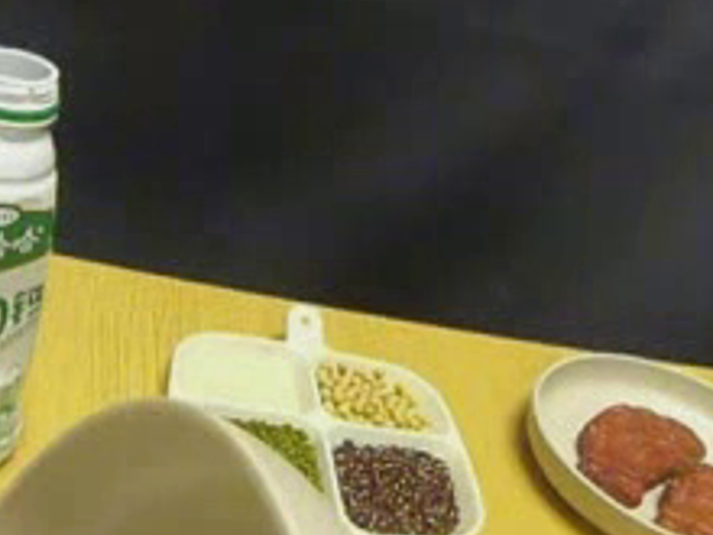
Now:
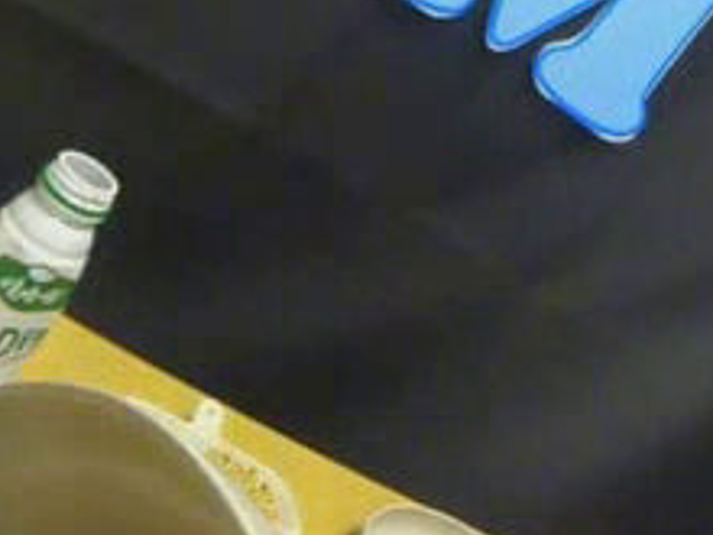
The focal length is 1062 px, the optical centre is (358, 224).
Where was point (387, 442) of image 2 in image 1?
[520, 293]
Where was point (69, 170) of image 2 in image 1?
out of view
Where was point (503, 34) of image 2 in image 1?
out of view
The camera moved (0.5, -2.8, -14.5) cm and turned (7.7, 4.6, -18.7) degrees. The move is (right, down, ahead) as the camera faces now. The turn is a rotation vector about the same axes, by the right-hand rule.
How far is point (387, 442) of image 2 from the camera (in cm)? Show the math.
Match in image 1: (520, 293)
Lens distortion: too large to triangulate
Depth by eye: about 104.2 cm
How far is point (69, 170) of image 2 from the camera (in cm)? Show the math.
Match in image 1: out of view, so can't triangulate
Depth by eye: about 49.5 cm
